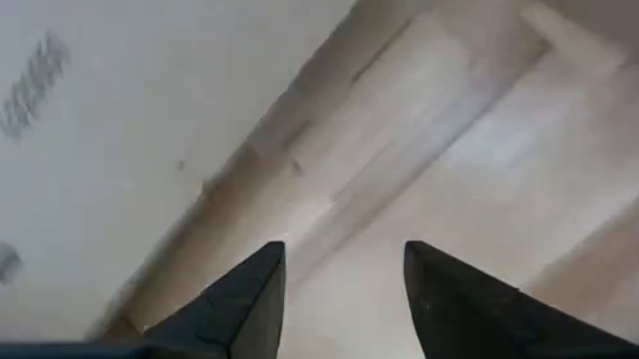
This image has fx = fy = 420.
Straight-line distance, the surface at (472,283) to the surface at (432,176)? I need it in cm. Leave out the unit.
12.1
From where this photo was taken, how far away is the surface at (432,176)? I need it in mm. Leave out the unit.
196
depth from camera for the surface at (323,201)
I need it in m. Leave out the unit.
0.211
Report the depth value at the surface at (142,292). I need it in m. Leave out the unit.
0.244
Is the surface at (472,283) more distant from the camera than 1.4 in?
yes
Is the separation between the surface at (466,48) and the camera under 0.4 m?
yes
